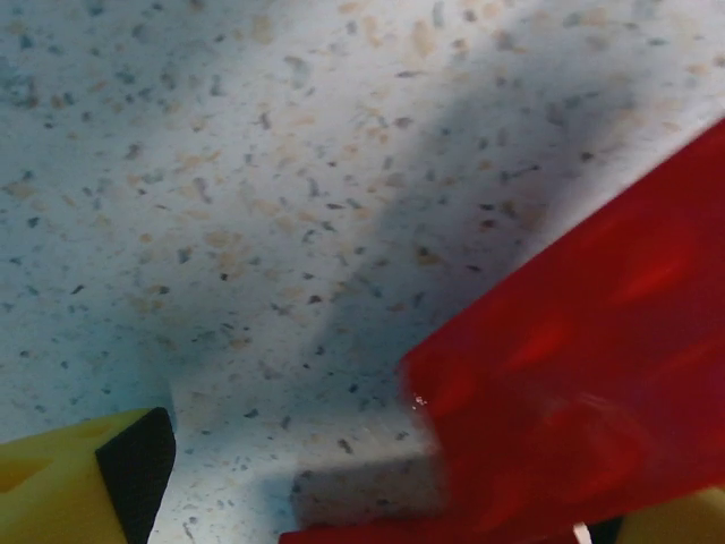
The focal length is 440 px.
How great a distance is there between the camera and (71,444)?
7.2cm

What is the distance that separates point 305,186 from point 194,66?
1.07 inches

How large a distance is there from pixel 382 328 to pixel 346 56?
0.164 ft

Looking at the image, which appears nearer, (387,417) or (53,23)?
(53,23)

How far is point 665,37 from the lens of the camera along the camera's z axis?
7.0 cm

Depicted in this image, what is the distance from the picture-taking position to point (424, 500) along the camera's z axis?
0.334 feet

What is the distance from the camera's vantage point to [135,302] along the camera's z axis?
8.9 cm

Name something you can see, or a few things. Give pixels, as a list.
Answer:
- red brick (589, 397)

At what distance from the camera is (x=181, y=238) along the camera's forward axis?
0.084 metres

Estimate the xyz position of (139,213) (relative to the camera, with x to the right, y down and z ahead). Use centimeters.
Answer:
(-4.2, -1.1, 8.3)

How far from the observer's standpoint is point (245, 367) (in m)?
0.093

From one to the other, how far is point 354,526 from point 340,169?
8.3 cm

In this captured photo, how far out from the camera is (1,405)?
9.8 centimetres

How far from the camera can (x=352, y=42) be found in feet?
0.237

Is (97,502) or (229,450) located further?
(229,450)

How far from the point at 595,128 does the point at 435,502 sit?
86 millimetres

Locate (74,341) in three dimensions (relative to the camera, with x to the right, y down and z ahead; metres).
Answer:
(-0.061, 0.015, 0.092)

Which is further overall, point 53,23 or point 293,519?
point 293,519
